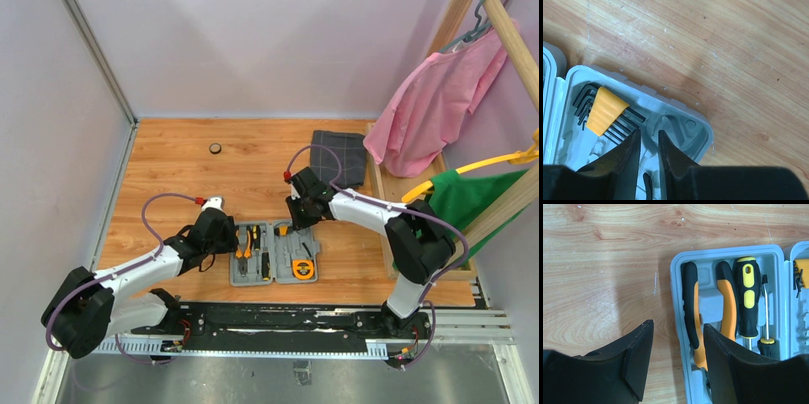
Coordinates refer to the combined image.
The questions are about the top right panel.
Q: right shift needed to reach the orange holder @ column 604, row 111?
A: nope
